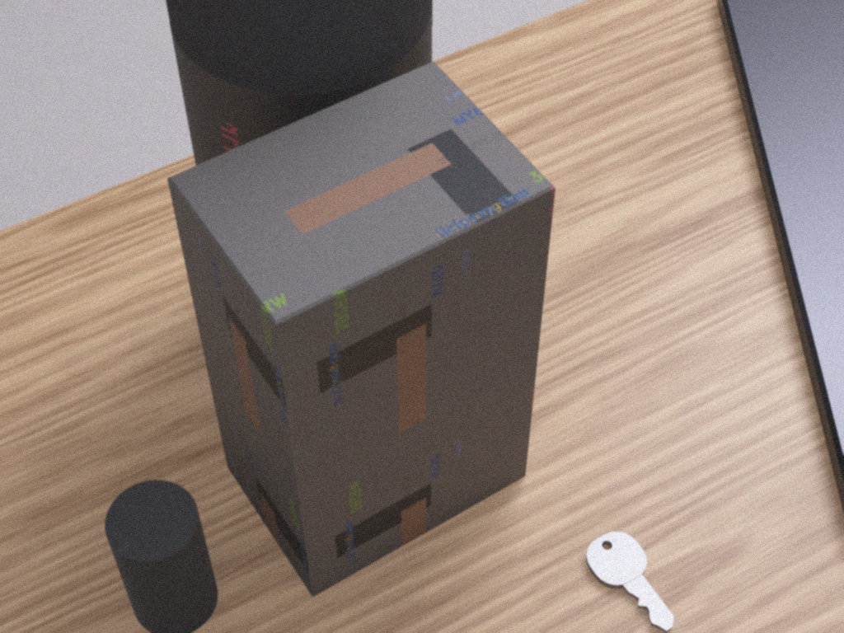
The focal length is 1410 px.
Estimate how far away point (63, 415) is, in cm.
55.8
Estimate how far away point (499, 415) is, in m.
0.492
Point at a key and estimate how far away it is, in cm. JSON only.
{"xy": [627, 574], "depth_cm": 51.0}
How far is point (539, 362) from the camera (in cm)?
57.3
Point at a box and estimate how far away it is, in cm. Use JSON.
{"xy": [369, 316], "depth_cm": 40.5}
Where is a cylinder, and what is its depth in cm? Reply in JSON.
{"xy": [162, 556], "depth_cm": 45.6}
